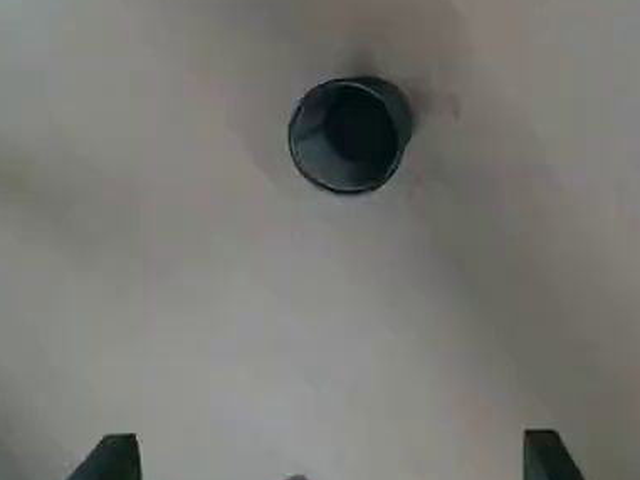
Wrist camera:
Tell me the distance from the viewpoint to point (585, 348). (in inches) About 23.0 inches from the camera.
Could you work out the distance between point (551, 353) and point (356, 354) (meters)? Roughly 0.186 meters in a straight line.
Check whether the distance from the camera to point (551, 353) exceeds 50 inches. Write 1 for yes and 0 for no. 0
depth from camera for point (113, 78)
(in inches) The depth is 24.8 inches.
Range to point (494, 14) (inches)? About 20.5 inches.
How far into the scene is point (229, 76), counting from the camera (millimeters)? I'd estimate 599 millimeters.
